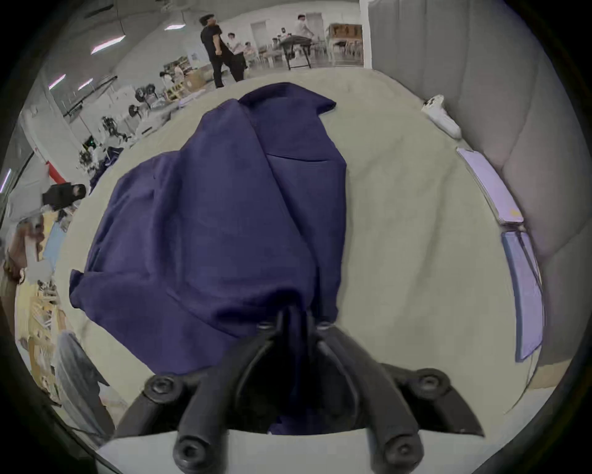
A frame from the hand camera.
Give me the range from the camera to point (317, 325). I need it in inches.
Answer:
Approx. 3.4 in
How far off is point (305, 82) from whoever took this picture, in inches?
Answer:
Approx. 15.4 in
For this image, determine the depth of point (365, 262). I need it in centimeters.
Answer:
Approx. 13.5 cm
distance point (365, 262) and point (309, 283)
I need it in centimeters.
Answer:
Approx. 5.1 cm
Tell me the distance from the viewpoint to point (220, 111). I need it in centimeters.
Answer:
Approx. 22.5 cm
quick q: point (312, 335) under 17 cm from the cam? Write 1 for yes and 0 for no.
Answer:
1
